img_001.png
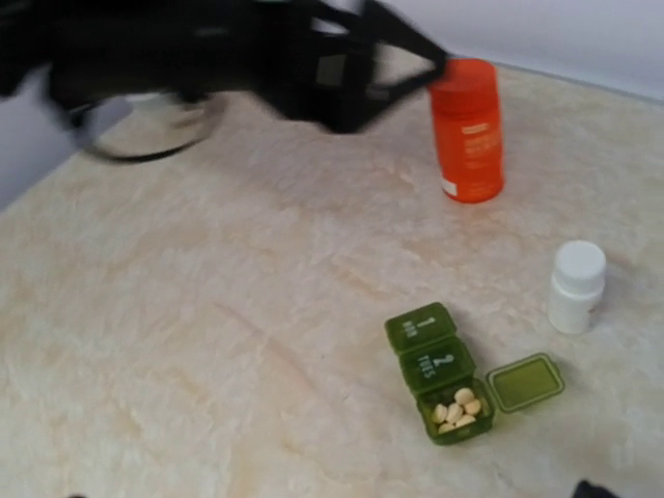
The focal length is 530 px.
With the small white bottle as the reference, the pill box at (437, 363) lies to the left in the picture.
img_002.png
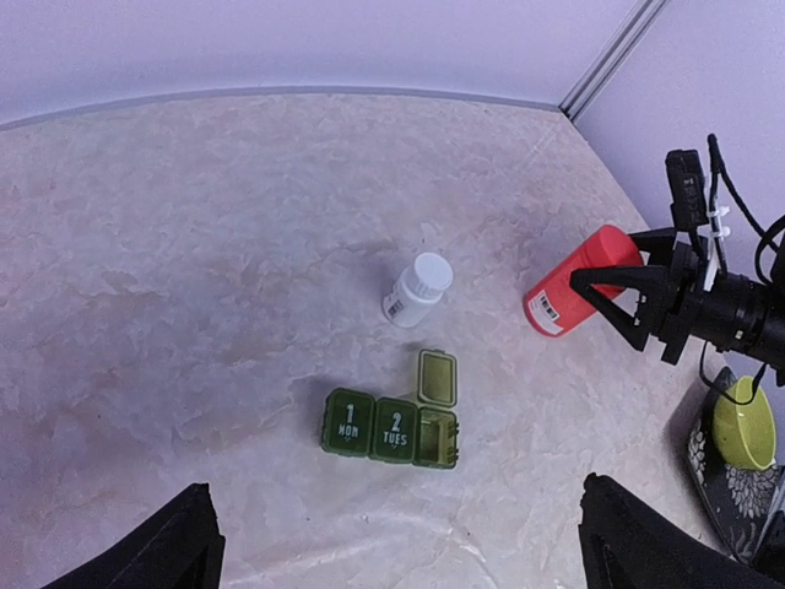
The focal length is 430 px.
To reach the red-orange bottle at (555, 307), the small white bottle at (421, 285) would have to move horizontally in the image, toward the right.
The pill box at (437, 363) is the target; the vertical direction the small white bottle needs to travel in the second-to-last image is down.
